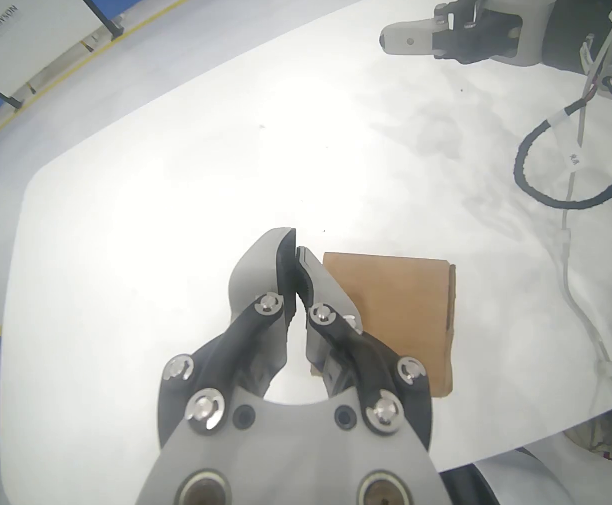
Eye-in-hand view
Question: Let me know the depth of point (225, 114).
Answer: Somewhere near 0.362 metres.

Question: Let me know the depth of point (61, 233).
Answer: Somewhere near 0.374 metres.

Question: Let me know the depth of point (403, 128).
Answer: Somewhere near 0.282 metres.

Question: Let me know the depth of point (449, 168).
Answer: Somewhere near 0.254 metres.

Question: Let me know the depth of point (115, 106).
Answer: Somewhere near 1.729 metres.

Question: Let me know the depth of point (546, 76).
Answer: Somewhere near 0.261 metres.

